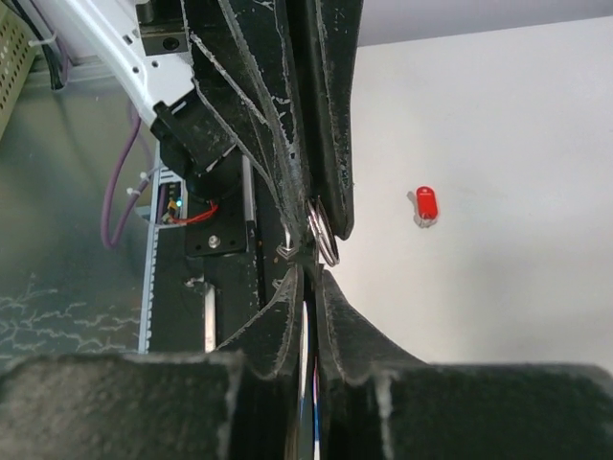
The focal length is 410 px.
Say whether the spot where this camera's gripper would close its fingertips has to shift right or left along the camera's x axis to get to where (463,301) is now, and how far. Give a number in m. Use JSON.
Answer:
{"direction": "right", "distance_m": 0.166}

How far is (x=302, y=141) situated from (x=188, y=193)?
1.398 feet

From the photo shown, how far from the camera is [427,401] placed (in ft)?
0.10

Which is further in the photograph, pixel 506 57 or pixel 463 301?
pixel 506 57

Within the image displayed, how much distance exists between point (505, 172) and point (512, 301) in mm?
176

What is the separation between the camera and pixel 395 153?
54.6cm

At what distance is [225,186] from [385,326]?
0.799ft

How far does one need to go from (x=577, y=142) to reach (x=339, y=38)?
1.812ft

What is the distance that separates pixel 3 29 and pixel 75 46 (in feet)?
0.31

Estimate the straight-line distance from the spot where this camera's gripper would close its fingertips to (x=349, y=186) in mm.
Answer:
40

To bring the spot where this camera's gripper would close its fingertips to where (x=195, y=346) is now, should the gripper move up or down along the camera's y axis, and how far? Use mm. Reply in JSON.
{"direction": "down", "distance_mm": 103}

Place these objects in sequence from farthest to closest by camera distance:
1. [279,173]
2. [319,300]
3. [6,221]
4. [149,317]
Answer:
1. [6,221]
2. [149,317]
3. [279,173]
4. [319,300]

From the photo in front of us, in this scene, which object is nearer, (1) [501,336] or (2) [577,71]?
(1) [501,336]

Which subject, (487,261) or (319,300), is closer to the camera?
(319,300)

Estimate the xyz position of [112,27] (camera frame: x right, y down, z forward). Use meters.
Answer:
(-0.176, -0.183, 0.374)

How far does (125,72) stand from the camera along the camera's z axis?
384 millimetres

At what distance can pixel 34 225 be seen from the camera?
521 millimetres

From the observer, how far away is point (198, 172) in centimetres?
42.2

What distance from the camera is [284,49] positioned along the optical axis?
110 millimetres

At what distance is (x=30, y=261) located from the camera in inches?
19.44

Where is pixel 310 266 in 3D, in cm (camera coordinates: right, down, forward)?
(0.1, 1.2, 13.3)

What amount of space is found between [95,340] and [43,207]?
0.21m

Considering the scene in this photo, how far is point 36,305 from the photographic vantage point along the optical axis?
463 millimetres

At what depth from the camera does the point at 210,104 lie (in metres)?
0.16

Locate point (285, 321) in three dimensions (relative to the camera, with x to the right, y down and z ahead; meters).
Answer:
(-0.005, 0.021, 0.096)

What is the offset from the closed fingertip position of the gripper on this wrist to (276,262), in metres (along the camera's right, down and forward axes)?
(-0.036, 0.021, 0.335)

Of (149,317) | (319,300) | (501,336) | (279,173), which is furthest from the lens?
(149,317)
